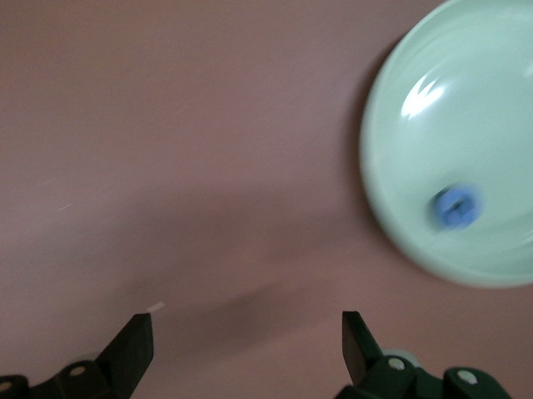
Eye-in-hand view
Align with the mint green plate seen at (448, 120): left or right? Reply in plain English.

The mint green plate is positioned to the gripper's right.

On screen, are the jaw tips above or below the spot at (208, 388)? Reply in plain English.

The jaw tips appear above the spot at (208, 388) in the image.

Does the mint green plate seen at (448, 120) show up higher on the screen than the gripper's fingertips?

Yes.

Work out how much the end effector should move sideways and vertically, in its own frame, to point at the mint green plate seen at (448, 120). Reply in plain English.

The sideways and vertical offset from the gripper's axis to the mint green plate seen at (448, 120) is 142 millimeters to the right and 110 millimeters up.

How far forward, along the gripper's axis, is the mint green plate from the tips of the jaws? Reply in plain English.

Along where the gripper points, the separation between its tips and the mint green plate is 80 millimeters.

